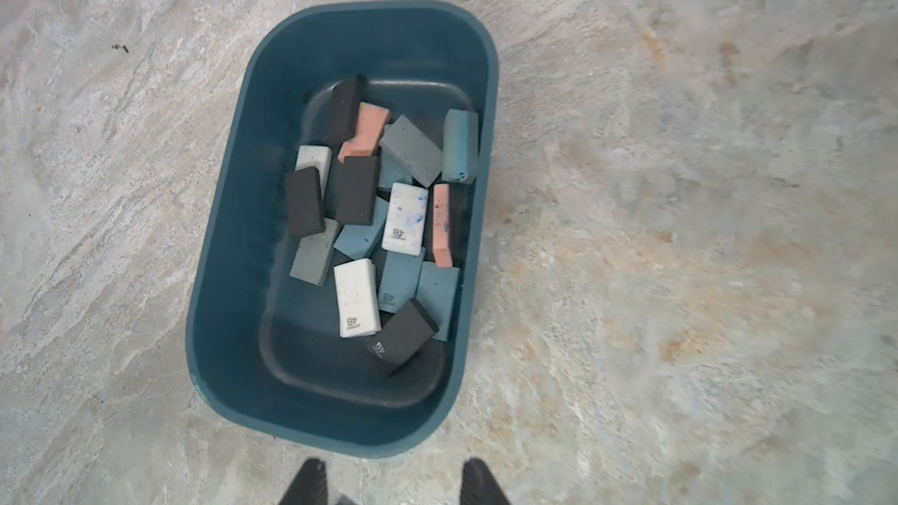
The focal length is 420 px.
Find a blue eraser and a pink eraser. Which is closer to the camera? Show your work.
Blue eraser: at (458, 171), depth ≈ 27.2 cm
Pink eraser: at (371, 116), depth ≈ 30.5 cm
Depths: 27.2 < 30.5
Closer: blue eraser
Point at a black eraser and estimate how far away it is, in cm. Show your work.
Pixel: (305, 205)
Endpoints: (299, 169), (307, 235)
Size in the image = sqrt((307 - 299)^2 + (235 - 169)^2) = 66 px
True size ≈ 4.5 cm
Distance from the camera = focal length * true size / size in the image = 420 * 4.5 / 66 = 28.6 cm
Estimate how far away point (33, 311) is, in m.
0.364
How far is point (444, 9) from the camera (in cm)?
24.9
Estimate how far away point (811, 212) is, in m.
0.240
